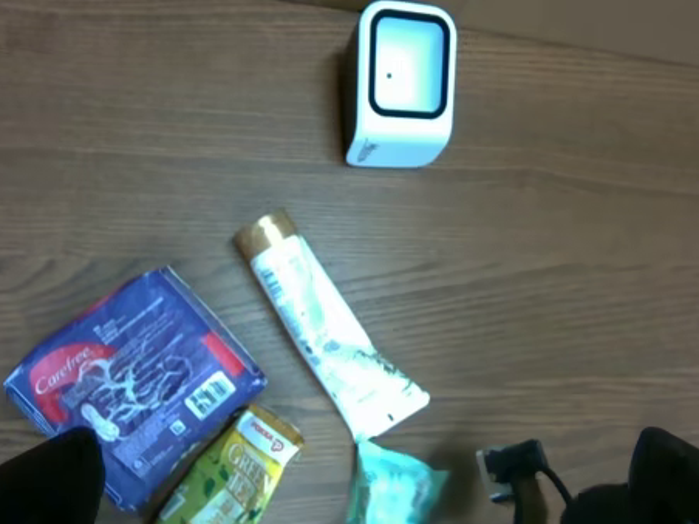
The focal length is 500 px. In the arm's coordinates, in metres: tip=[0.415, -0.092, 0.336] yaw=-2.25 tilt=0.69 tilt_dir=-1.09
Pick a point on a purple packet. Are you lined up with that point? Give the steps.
Purple packet: at (144, 374)
Where the gripper would land if lowered vertically: (232, 386)
Gap right in the picture ≈ -0.060 m
Gap up in the picture ≈ 0.008 m
Picture right, in the arm's axes = (cos(yaw), sin(yaw)) = (cos(-2.25), sin(-2.25)) = (-0.628, -0.778)
Picture up, in the arm's axes = (-sin(yaw), cos(yaw)) = (0.778, -0.628)
Move = gap right × picture right + gap up × picture up = -0.060 × (-0.628, -0.778) + 0.008 × (0.778, -0.628) = (0.044, 0.042) m
New position = tip + move = (0.415, -0.092) + (0.044, 0.042) = (0.459, -0.050) m
Distance to move = √(0.044² + 0.042²) = 0.061 m
Lined up (within 0.02 m)? 0.061 ≥ 0.02, so no
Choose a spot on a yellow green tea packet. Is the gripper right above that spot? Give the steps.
Yellow green tea packet: at (217, 506)
Where the gripper would land if lowered vertically: (232, 386)
Gap right in the picture ≈ -0.006 m
Gap up in the picture ≈ -0.086 m
Picture right, in the arm's axes = (cos(yaw), sin(yaw)) = (cos(-2.25), sin(-2.25)) = (-0.628, -0.778)
Picture up, in the arm's axes = (-sin(yaw), cos(yaw)) = (0.778, -0.628)
Move = gap right × picture right + gap up × picture up = -0.006 × (-0.628, -0.778) + (-0.086) × (0.778, -0.628) = (-0.063, 0.059) m
New position = tip + move = (0.415, -0.092) + (-0.063, 0.059) = (0.352, -0.033) m
Distance to move = √((-0.063)² + 0.059²) = 0.086 m
Lined up (within 0.02 m)? 0.086 ≥ 0.02, so no
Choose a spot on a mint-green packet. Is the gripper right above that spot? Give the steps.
Mint-green packet: at (398, 484)
Where the gripper would land if lowered vertically: (232, 386)
Gap right in the picture ≈ 0.146 m
Gap up in the picture ≈ -0.085 m
Picture right, in the arm's axes = (cos(yaw), sin(yaw)) = (cos(-2.25), sin(-2.25)) = (-0.628, -0.778)
Picture up, in the arm's axes = (-sin(yaw), cos(yaw)) = (0.778, -0.628)
Move = gap right × picture right + gap up × picture up = 0.146 × (-0.628, -0.778) + (-0.085) × (0.778, -0.628) = (-0.158, -0.060) m
New position = tip + move = (0.415, -0.092) + (-0.158, -0.060) = (0.257, -0.152) m
Distance to move = √((-0.158)² + (-0.060)²) = 0.169 m
Lined up (within 0.02 m)? 0.169 ≥ 0.02, so no
